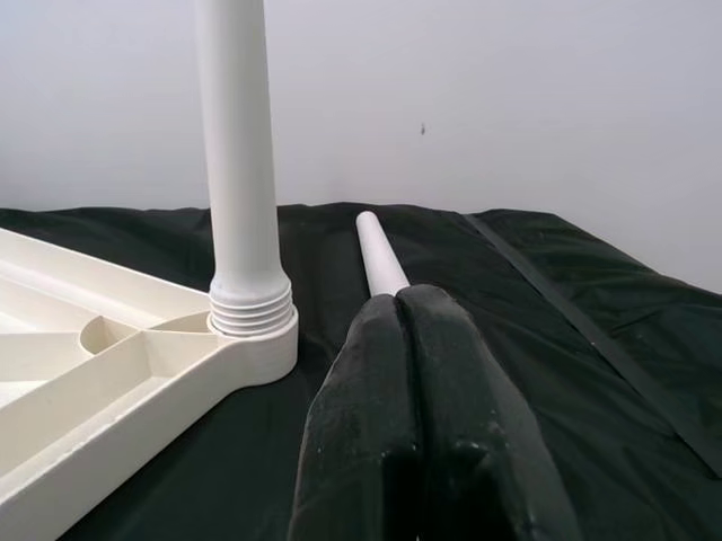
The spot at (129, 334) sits 26.6 centimetres from the camera.
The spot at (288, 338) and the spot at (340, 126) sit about 32.8 centimetres from each other.
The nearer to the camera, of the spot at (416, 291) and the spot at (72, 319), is the spot at (416, 291).
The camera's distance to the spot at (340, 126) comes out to 52.3 centimetres.
